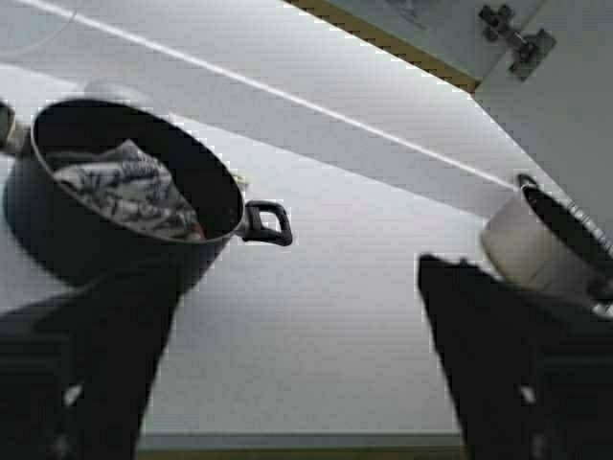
(1) Tell me how far it is between the surface at (138, 141) and the surface at (197, 57). (in millimeters)
Solution: The direct distance between the surface at (138, 141) and the surface at (197, 57) works out to 242 mm.
(2) Please determine whether the surface at (286, 110) is closer to the camera than the surface at (43, 251). Reply YES or NO.
Solution: NO
(3) Let me know the depth of the surface at (138, 141). (in millimeters)
Solution: Relative to the camera, the surface at (138, 141) sits at a depth of 712 mm.
(4) What's the z-distance of the surface at (154, 22) from the camera in millimeters?
Solution: From the lens, the surface at (154, 22) is about 842 mm away.
(5) From the camera's viewpoint, is the surface at (7, 175) closer in than the surface at (15, 36)? Reply YES or NO.
Solution: YES
(6) In the actual world, the surface at (43, 251) is how far from the surface at (154, 22) in millimeters?
Solution: A straight line from the surface at (43, 251) to the surface at (154, 22) would be 401 mm long.
(7) Find the depth of the surface at (197, 57). (in millimeters)
Solution: By my estimate, the surface at (197, 57) is 899 mm from the camera.
